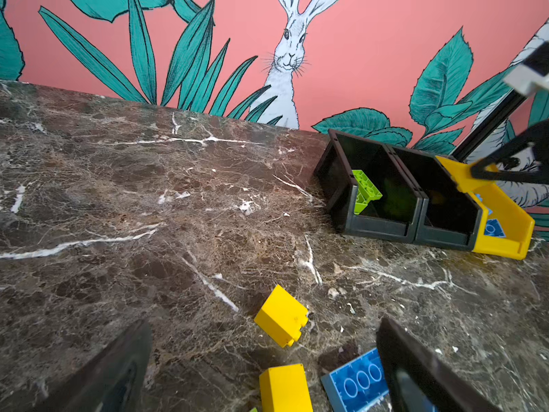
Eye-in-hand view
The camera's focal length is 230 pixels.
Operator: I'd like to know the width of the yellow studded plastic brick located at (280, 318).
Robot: 4.3 cm
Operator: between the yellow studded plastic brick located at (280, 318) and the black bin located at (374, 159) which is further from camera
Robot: the black bin
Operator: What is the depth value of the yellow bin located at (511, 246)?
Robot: 40.1 cm
